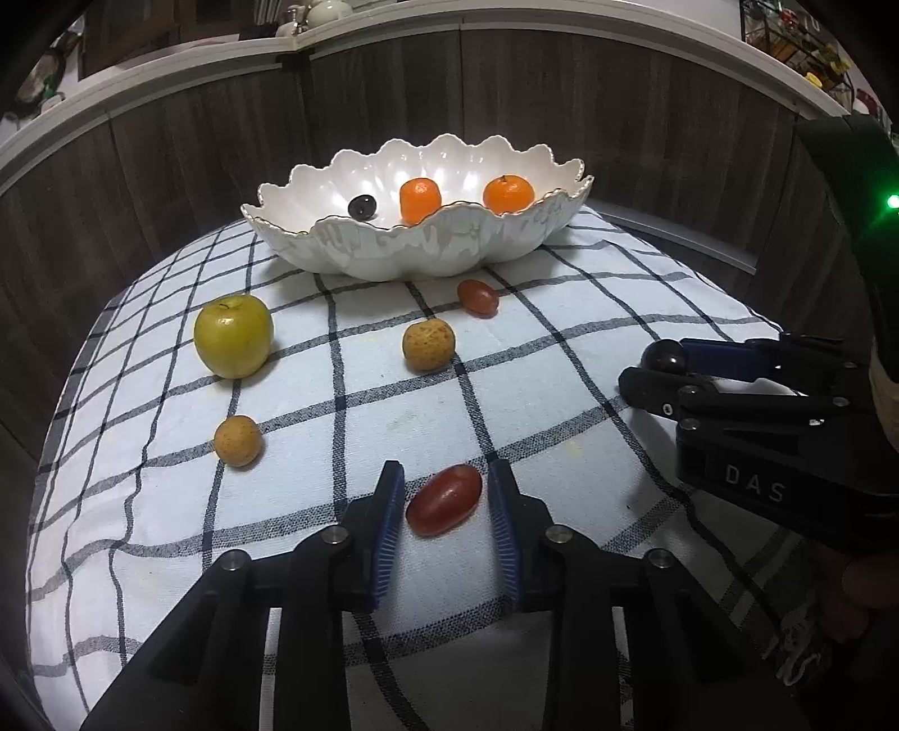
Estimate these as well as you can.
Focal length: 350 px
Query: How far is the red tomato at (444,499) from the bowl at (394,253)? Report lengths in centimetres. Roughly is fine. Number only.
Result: 13
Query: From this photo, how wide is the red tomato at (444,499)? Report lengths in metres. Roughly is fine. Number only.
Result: 0.02
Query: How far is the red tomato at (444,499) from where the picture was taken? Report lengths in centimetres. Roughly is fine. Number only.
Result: 11
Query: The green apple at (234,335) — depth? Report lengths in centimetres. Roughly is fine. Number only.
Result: 15
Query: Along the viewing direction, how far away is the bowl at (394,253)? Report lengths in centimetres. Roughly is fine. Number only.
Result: 18
